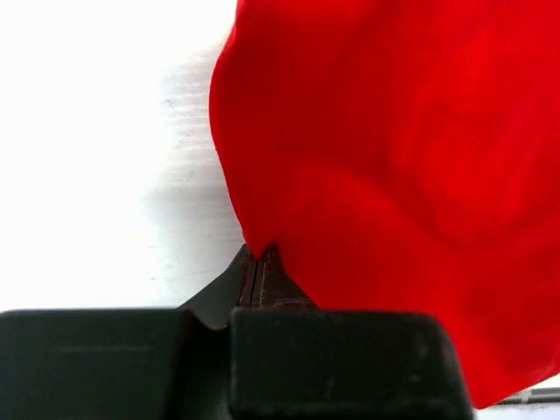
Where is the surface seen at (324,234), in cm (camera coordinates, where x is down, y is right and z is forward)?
(0.9, 2.3, 15.7)

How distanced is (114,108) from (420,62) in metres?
0.12

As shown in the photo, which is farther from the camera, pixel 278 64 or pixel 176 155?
pixel 176 155

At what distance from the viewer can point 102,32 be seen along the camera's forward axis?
0.13 meters

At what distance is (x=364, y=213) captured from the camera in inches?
6.13

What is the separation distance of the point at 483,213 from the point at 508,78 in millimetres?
59

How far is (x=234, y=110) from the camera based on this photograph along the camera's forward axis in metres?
0.14

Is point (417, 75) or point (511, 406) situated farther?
point (511, 406)

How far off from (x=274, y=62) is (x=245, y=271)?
7.9cm

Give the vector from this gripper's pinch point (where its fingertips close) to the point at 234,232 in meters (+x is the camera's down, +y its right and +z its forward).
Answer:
(-0.007, -0.015, 0.029)

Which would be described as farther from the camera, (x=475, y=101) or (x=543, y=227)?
(x=543, y=227)

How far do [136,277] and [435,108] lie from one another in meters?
0.17

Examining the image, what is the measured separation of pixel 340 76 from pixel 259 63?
32 millimetres

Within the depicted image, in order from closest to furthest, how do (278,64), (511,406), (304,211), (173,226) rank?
(278,64) < (304,211) < (173,226) < (511,406)

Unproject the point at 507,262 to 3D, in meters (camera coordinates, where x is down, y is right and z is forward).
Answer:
(0.024, 0.116, 0.169)

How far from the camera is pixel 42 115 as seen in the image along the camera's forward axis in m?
0.14

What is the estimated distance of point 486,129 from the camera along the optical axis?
14.2 centimetres

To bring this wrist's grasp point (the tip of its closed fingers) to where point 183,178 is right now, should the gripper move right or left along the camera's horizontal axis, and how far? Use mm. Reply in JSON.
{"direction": "left", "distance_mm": 37}

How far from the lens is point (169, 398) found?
0.04 m

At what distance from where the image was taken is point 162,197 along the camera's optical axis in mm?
166

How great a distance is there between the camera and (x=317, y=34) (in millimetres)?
125

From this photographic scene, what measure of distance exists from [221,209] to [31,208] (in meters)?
0.09

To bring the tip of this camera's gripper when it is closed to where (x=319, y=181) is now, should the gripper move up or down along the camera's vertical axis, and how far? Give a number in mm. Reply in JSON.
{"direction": "up", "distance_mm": 31}

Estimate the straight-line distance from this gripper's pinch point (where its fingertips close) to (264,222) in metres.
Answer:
0.01

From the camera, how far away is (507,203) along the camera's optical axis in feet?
0.51

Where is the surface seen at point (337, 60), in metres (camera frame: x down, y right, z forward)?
(-0.058, 0.024, 0.130)

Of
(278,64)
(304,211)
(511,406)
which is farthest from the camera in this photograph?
(511,406)
